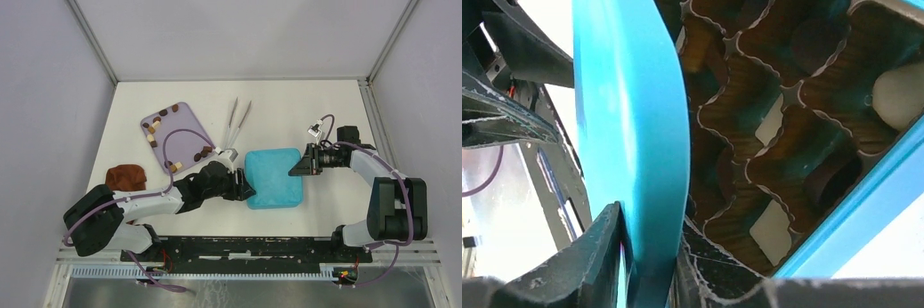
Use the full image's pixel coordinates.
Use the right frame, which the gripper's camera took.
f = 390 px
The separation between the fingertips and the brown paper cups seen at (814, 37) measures 13 cm.
